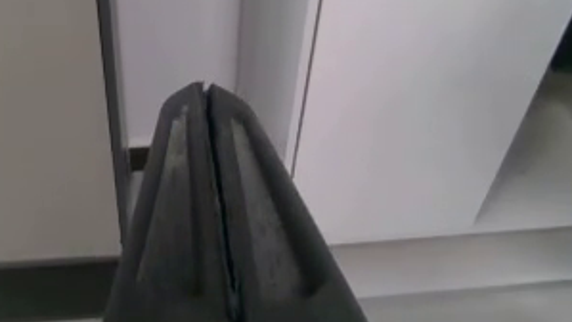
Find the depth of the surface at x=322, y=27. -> Around 57 centimeters.
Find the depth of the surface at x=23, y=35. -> Around 50 centimeters.
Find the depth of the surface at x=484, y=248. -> Around 98 centimeters.
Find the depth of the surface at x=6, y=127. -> Around 56 centimeters.
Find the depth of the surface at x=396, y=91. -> Around 65 centimeters.
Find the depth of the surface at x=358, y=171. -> Around 72 centimeters.
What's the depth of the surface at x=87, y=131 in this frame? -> Around 58 centimeters.
